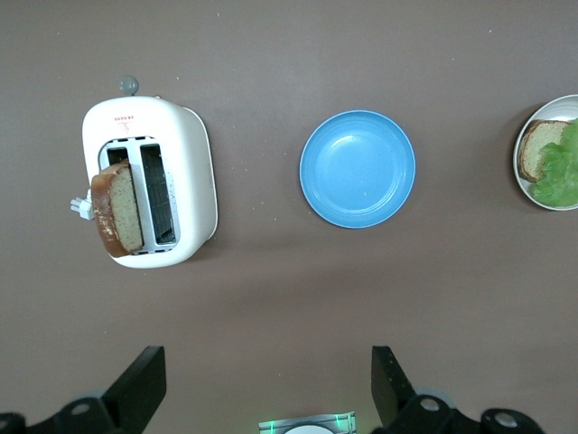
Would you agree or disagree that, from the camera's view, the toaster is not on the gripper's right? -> agree
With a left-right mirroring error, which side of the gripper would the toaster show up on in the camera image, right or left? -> right
